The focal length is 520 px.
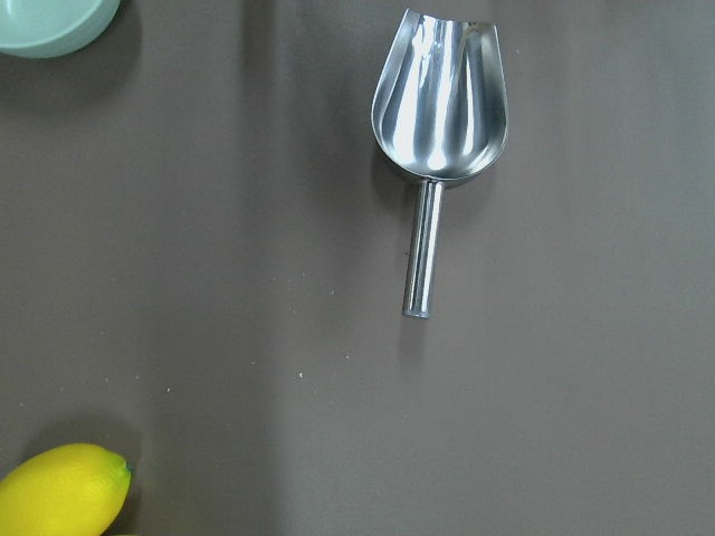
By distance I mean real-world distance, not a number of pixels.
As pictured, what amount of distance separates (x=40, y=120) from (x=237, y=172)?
15.4 centimetres

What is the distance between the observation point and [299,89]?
1.315 ft

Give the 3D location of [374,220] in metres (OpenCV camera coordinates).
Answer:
(0.012, -0.035, 0.395)

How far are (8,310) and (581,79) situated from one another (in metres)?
0.47

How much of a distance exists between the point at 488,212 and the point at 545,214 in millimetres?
45

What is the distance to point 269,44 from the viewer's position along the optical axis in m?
0.40

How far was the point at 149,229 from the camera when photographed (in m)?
0.39

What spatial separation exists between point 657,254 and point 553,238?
0.08 metres

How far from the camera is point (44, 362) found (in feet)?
1.24

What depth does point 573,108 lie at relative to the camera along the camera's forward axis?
0.41 metres

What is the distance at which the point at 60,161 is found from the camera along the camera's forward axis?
38.9cm

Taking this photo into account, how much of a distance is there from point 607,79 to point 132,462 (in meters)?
0.47

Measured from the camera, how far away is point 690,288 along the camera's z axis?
40.1 cm

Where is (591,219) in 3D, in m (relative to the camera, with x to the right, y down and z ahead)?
(0.181, -0.037, 0.402)

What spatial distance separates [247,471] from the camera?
37.8cm

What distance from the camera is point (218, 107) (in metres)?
0.40

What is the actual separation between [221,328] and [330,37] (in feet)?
0.79

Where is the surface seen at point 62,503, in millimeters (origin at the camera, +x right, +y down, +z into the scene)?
(-182, 146, 316)
